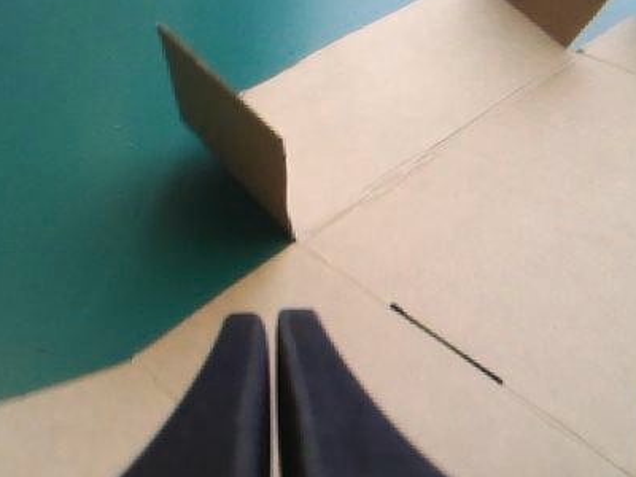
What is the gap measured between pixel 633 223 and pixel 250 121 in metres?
0.207

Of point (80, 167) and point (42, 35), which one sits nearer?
point (80, 167)

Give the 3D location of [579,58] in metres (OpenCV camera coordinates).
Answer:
(0.177, -0.124, 0.542)

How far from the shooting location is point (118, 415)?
31.1 cm

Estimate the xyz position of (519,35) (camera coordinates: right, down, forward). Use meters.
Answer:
(0.142, -0.143, 0.557)

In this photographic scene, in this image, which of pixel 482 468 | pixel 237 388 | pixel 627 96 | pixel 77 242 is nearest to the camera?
pixel 237 388

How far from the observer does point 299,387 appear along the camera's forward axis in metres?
0.095

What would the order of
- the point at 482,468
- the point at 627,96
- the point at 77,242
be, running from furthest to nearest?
the point at 627,96, the point at 77,242, the point at 482,468

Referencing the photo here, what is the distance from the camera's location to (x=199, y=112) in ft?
1.349

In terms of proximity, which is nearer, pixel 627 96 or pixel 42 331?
pixel 42 331

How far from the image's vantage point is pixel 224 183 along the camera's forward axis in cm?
42.7

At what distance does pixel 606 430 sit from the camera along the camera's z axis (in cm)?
33.0

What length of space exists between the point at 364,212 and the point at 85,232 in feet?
0.473

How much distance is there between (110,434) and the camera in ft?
0.989

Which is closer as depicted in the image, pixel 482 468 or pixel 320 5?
pixel 482 468

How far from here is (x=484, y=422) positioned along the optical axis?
0.327m

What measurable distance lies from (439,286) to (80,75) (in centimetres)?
27.6

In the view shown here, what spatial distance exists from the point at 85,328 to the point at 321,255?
4.59 inches

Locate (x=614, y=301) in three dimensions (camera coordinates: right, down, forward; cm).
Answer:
(13.6, 2.8, 38.0)

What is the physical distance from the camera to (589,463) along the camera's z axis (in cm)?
31.8

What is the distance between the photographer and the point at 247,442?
0.084 m

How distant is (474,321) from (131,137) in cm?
22.1

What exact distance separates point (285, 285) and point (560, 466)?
0.135m
